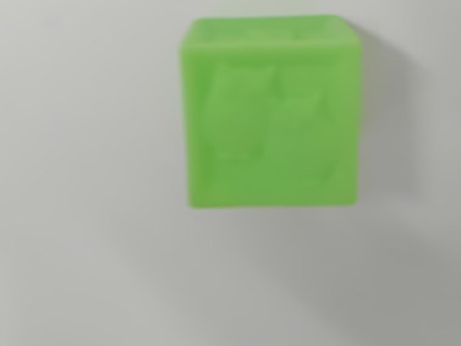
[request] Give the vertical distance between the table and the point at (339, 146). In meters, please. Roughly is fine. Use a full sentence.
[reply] Measured up from the table, the point at (339, 146) is at 0.05 m.
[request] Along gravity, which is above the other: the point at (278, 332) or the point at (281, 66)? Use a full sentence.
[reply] Of the point at (278, 332) and the point at (281, 66), the point at (281, 66) is higher.
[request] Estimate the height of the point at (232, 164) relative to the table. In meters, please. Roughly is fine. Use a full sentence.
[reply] Measured up from the table, the point at (232, 164) is at 0.05 m.
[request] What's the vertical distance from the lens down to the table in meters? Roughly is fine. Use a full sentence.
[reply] The camera is 0.23 m above the table.
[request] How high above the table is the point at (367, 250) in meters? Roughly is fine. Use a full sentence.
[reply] Relative to the table, the height of the point at (367, 250) is 0.00 m.
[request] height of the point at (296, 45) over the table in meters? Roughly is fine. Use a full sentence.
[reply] The point at (296, 45) is 0.05 m above the table.
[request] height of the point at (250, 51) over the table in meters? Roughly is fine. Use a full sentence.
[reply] The point at (250, 51) is 0.05 m above the table.
